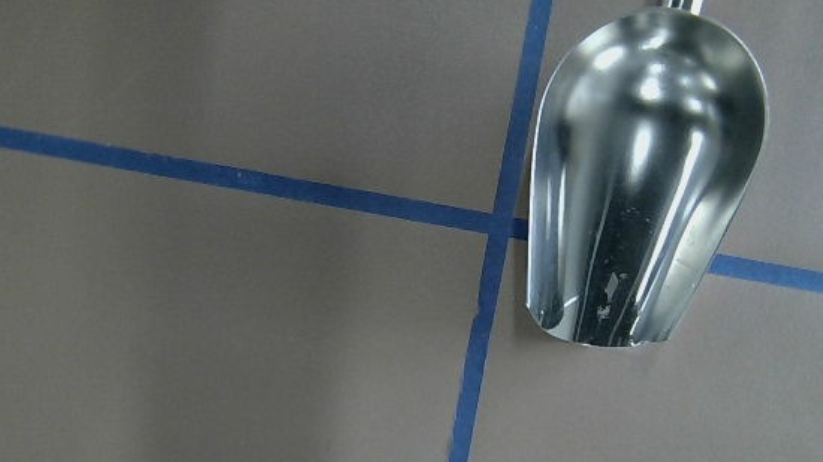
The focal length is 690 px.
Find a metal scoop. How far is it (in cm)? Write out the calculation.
Location: (650, 129)
Opposite edges: (536, 143), (752, 169)
Size in the image = √((752 − 536)² + (169 − 143)²) = 218 px
True size ≈ 9.2 cm
Distance = focal length × true size ÷ size in the image = 690 × 9.2 ÷ 218 = 29.1 cm
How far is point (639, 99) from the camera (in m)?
0.298
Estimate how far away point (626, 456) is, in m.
0.341
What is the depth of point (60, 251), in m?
0.326
